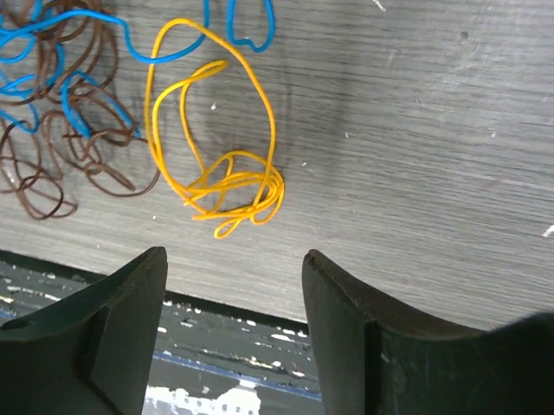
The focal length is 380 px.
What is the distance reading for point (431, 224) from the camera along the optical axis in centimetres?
18.3

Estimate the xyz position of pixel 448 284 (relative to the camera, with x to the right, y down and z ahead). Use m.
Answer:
(0.087, 0.039, 0.200)

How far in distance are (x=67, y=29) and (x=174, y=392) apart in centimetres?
27.5

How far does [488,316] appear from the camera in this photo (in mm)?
207

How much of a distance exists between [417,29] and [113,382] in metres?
0.150

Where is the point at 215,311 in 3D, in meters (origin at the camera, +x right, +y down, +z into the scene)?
(-0.041, 0.069, 0.245)

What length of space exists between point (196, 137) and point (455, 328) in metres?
0.140

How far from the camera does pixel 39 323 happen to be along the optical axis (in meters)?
0.069

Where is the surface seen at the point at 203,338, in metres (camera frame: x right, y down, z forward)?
(-0.052, 0.093, 0.260)

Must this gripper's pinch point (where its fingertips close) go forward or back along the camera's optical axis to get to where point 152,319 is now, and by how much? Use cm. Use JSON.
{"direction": "back", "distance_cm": 2.8}

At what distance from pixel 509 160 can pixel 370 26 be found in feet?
0.259

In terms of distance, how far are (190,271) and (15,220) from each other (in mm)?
125

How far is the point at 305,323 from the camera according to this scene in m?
0.235

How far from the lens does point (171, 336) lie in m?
0.265

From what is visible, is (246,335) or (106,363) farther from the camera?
(246,335)

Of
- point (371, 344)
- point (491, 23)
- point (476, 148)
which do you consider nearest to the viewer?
point (371, 344)

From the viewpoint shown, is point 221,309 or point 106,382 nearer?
point 106,382

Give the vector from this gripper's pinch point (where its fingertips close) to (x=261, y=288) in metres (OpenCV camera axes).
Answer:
(0.009, 0.029, 0.077)

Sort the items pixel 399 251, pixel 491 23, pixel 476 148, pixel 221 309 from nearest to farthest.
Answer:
pixel 491 23
pixel 476 148
pixel 399 251
pixel 221 309

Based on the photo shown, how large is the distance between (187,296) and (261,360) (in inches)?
2.81

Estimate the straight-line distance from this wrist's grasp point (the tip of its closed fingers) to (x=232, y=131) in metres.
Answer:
0.061

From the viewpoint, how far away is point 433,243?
0.619ft

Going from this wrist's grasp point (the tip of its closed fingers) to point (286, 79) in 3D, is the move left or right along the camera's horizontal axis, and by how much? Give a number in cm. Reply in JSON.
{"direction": "right", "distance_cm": 2.2}

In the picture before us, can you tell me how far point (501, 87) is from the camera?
5.82 inches

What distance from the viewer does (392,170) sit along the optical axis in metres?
0.172

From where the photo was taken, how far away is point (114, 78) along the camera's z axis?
16.9cm

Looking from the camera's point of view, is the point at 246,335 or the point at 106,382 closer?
the point at 106,382
